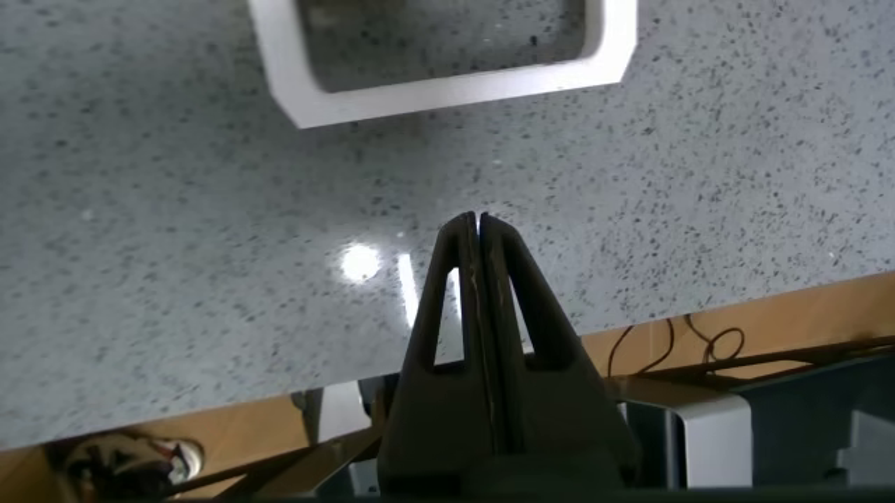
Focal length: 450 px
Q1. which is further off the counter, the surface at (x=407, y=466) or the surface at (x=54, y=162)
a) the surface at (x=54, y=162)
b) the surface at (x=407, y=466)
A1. b) the surface at (x=407, y=466)

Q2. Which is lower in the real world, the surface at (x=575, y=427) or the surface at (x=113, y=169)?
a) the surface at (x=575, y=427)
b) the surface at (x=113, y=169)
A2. b) the surface at (x=113, y=169)

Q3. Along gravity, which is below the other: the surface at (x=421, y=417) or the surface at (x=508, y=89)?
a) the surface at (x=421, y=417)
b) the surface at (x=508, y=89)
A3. b) the surface at (x=508, y=89)

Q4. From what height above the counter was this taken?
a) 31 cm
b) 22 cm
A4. b) 22 cm

